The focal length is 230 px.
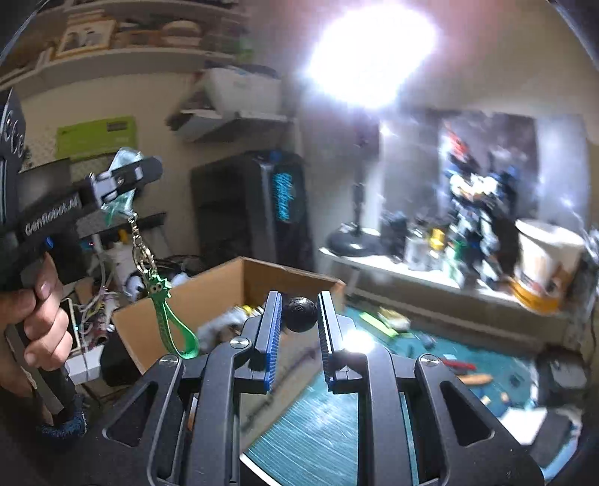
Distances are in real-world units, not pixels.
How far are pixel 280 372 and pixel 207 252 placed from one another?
29.93 inches

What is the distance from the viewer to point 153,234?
863mm

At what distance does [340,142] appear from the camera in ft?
2.12

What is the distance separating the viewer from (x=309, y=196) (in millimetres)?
699

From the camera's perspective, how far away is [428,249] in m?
0.44

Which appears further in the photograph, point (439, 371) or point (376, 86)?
point (376, 86)

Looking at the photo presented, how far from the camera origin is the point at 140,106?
70.1 centimetres

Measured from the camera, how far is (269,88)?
620 millimetres

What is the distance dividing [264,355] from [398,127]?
56.7 centimetres

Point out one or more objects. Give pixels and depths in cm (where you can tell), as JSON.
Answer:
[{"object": "small black matte ball", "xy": [300, 312], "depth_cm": 11.2}, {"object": "open brown cardboard box", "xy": [240, 283], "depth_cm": 55.1}, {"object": "green strap tag", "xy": [168, 317]}, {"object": "green cutting mat", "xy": [319, 430], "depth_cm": 26.1}, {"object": "white paper bucket", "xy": [546, 270]}]

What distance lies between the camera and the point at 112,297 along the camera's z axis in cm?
62.9

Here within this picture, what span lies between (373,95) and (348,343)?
0.58 m

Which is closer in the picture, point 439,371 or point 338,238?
point 439,371

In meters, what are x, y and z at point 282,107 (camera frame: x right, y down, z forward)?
(-0.050, -0.447, 0.680)

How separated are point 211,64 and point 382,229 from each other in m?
0.82

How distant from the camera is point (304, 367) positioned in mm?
324

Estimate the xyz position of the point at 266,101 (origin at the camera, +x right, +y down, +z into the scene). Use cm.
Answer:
(-9.6, -43.8, 62.8)

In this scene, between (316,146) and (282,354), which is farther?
(316,146)
